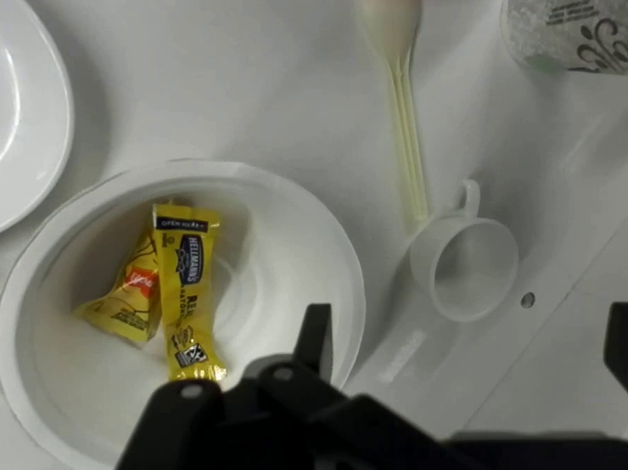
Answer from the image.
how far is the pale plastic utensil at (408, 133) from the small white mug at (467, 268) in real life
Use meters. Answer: 0.091 m
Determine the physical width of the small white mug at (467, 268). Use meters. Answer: 0.061 m
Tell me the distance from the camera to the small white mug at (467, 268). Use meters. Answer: 0.322 m
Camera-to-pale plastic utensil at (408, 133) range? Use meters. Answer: 0.300 m
